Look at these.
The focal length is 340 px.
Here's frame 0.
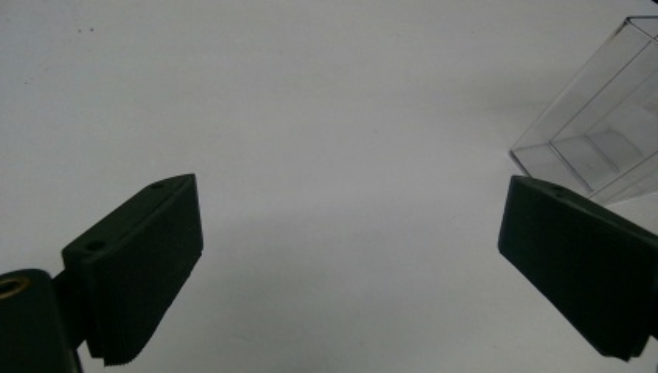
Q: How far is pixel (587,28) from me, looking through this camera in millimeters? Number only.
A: 396
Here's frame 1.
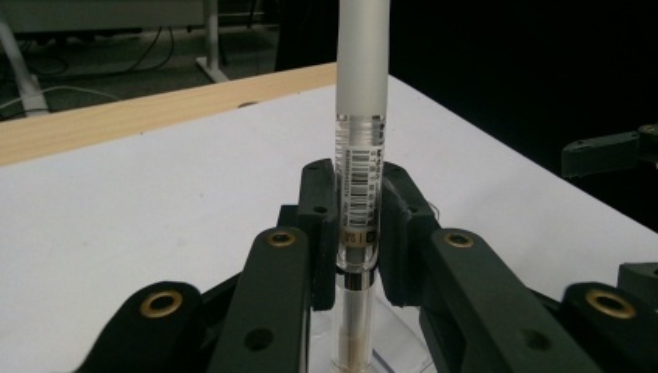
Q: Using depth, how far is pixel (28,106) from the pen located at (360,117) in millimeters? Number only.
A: 1569
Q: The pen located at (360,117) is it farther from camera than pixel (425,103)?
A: nope
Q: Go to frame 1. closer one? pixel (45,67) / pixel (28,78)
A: pixel (28,78)
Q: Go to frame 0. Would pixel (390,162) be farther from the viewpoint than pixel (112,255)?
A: yep
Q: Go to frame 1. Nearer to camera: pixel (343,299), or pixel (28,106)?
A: pixel (343,299)
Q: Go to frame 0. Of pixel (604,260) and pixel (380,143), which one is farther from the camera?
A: pixel (380,143)
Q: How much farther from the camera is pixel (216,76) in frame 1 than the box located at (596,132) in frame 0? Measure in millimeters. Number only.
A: 1469
